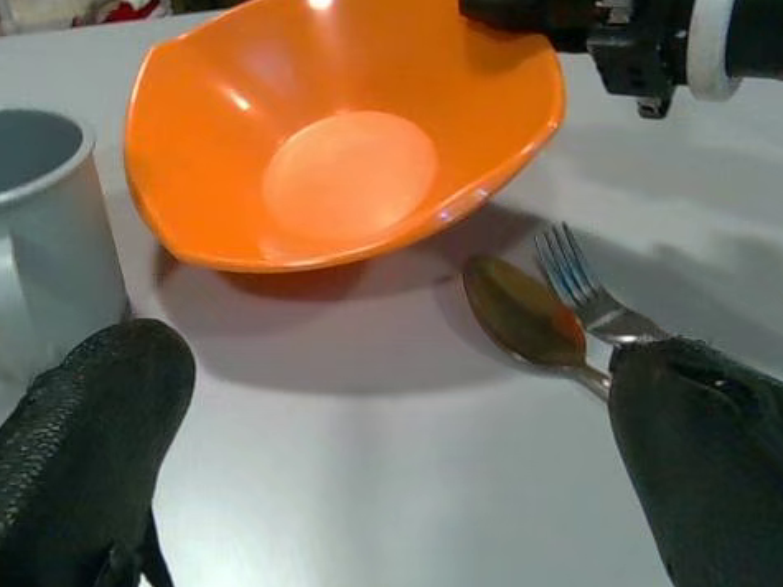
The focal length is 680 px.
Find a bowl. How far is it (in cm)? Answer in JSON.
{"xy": [333, 119], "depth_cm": 37.0}
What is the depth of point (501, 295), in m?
0.29
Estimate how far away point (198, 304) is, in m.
0.30
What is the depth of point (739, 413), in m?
0.07
